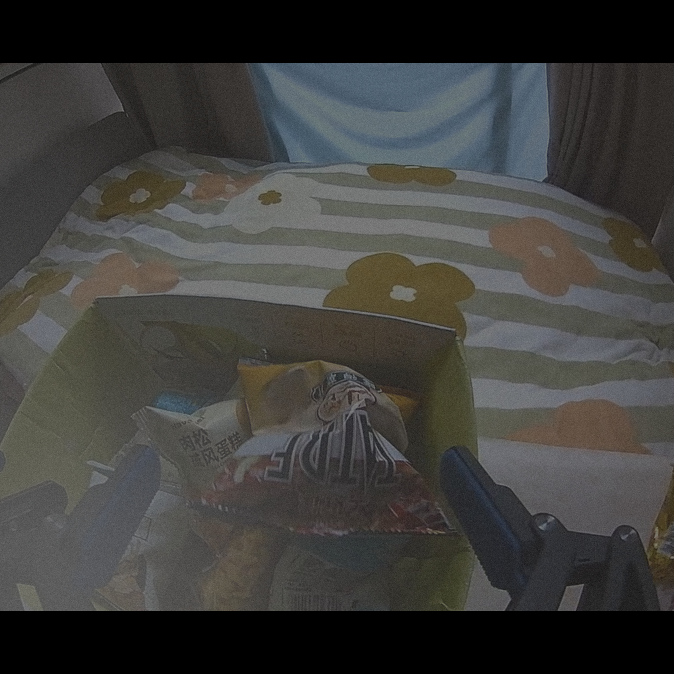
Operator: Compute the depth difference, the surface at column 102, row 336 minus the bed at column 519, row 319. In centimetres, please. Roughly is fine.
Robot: -27 cm
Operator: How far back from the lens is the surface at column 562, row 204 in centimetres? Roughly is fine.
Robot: 69 cm
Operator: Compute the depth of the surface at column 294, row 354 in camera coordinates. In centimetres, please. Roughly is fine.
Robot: 21 cm
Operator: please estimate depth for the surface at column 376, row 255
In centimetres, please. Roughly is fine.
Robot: 62 cm
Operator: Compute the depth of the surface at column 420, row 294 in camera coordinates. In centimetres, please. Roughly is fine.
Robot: 56 cm
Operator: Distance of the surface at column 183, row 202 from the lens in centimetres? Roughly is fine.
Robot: 81 cm
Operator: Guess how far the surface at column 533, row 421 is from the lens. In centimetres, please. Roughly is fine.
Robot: 38 cm
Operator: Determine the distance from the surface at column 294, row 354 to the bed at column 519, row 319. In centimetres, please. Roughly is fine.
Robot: 45 cm
